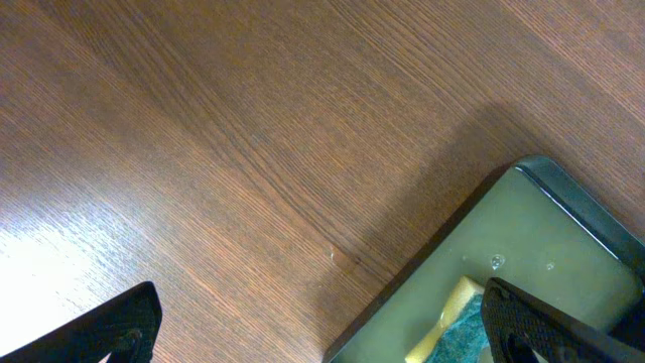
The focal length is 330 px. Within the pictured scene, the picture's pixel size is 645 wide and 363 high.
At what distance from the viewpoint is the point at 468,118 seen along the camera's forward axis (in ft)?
0.979

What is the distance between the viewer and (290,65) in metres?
0.299

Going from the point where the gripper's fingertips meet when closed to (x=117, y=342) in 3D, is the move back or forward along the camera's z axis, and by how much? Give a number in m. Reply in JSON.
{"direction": "back", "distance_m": 0.019}

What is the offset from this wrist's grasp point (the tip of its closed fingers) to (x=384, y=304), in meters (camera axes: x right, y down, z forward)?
(0.055, 0.073, 0.193)

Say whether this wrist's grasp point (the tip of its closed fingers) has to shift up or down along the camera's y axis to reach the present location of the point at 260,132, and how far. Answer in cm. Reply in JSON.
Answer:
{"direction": "up", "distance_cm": 7.9}

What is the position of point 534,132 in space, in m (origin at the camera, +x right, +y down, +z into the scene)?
(0.194, -0.046, 0.298)

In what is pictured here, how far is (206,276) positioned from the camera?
300 millimetres

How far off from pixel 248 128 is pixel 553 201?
0.934ft

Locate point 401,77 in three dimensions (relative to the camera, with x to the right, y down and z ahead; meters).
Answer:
(0.071, -0.096, 0.299)

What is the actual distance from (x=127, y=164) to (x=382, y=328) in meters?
0.277

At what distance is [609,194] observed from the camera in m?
0.297

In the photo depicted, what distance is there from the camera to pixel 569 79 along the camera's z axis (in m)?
0.298

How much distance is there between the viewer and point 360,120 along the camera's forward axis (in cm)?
29.9

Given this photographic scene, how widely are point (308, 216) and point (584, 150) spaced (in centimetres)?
26.0

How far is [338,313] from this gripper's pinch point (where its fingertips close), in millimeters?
222

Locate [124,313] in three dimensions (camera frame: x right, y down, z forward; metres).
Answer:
(-0.048, 0.032, 0.078)

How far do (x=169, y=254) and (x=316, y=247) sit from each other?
13.6 centimetres

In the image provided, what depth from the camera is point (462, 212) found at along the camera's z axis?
0.959 ft

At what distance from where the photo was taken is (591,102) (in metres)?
0.298

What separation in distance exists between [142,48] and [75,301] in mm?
243

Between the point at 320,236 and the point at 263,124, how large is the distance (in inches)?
4.52

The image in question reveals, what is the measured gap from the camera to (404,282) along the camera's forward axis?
0.291m
